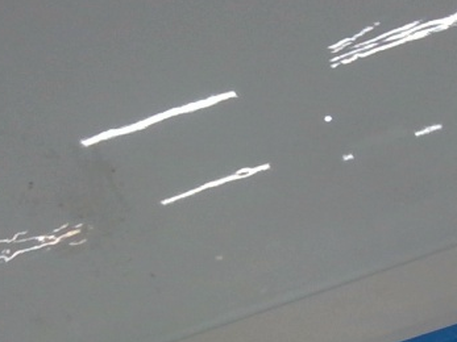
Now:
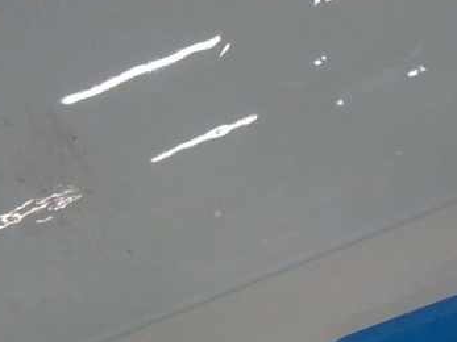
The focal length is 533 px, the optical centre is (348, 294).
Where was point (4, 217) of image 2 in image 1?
[41, 238]
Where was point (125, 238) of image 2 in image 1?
[149, 263]
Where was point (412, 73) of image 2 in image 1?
[416, 132]
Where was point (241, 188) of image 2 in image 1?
[259, 224]
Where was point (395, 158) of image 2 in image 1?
[400, 204]
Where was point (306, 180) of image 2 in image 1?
[318, 220]
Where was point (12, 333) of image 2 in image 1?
out of view
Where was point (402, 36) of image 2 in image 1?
[411, 98]
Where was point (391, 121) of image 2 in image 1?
[398, 171]
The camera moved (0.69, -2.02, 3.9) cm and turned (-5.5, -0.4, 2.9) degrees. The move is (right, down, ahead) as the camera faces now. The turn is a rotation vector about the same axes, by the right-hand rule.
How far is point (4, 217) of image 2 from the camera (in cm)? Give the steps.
In image 1: (41, 238)
Lens distortion: small
Without the rotation = (41, 238) rotated by (5.5, 0.4, -2.9) degrees = (38, 202)
Disparity in x = 38 - 4 = 34 px
Pixels from centre = 38 - 348 = -310 px
Depth = (focal length * move right - pixels from centre * move ahead) / disparity = (533 * 0.69 - (-310) * 3.9) / 34 = (367.77 - (-1209)) / 34 = 1576.77 / 34 = 46.4 cm
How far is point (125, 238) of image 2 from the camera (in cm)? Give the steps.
In image 1: (149, 263)
Lens distortion: small
Without the rotation = (149, 263) rotated by (5.5, 0.4, -2.9) degrees = (149, 222)
Disparity in x = 149 - 125 = 24 px
Pixels from centre = 149 - 348 = -199 px
Depth = (focal length * move right - pixels from centre * move ahead) / disparity = (533 * 0.69 - (-199) * 3.9) / 24 = (367.77 - (-776.1)) / 24 = 1143.87 / 24 = 47.7 cm
